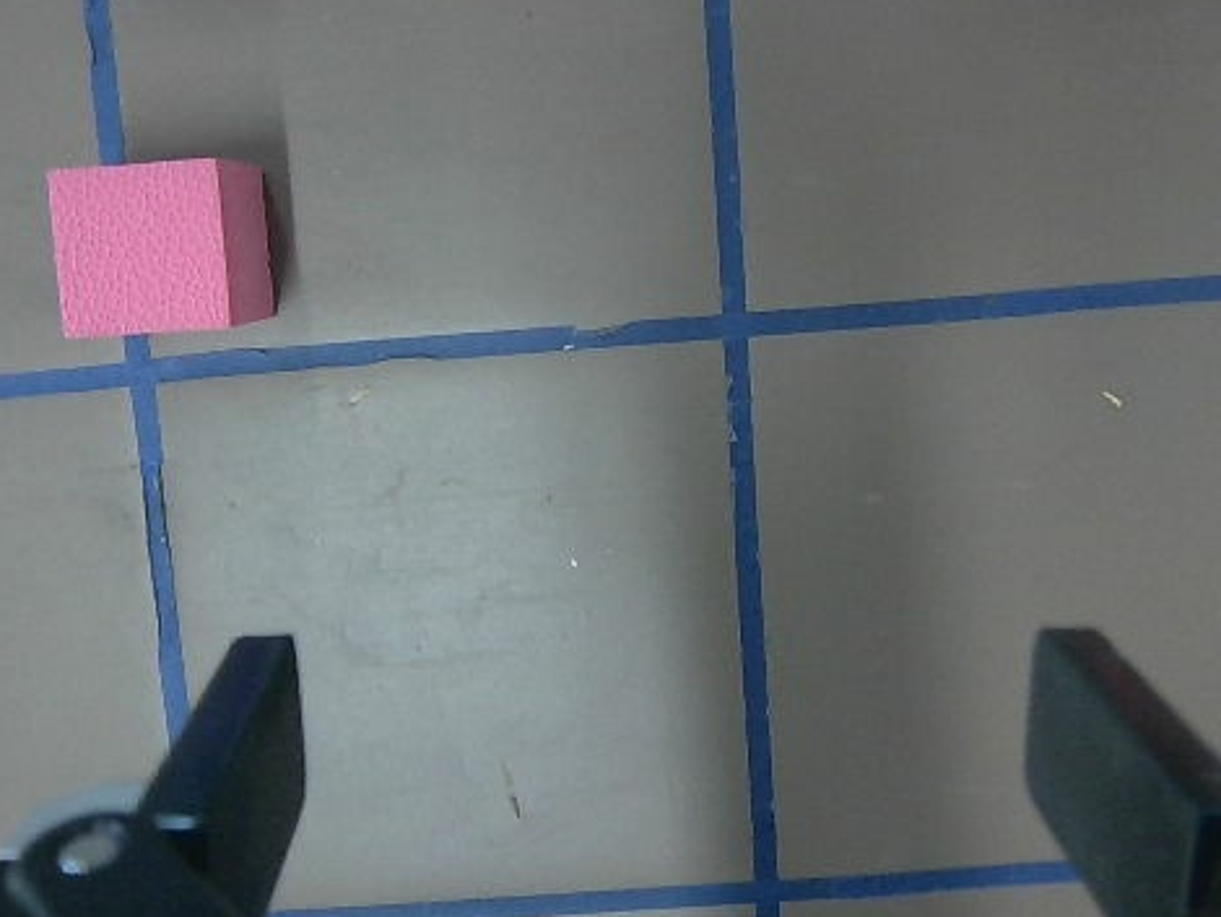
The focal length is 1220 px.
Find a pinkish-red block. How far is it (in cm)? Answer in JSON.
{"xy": [159, 242], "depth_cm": 42.5}
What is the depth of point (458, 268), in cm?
48.3
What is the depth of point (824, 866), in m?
0.51
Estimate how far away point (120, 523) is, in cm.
50.0
